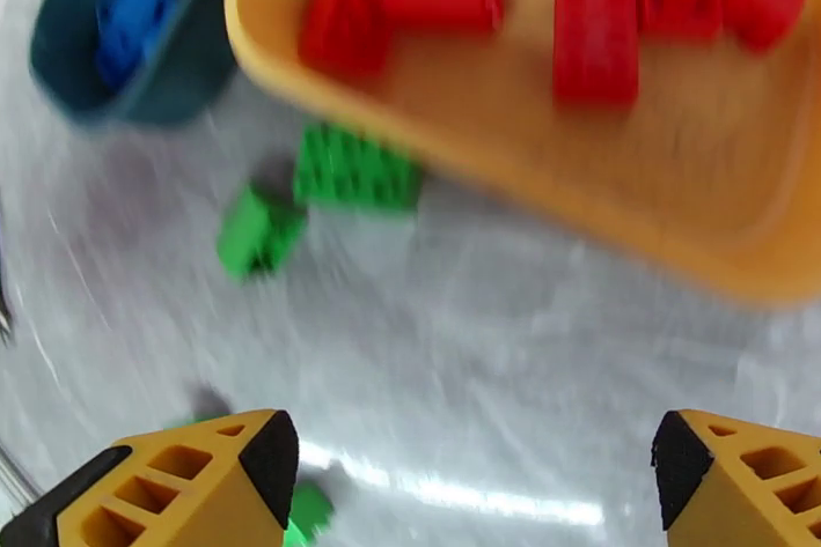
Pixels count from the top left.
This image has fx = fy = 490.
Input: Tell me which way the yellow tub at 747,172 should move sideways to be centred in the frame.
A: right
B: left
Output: B
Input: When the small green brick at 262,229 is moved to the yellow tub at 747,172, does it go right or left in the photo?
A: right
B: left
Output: A
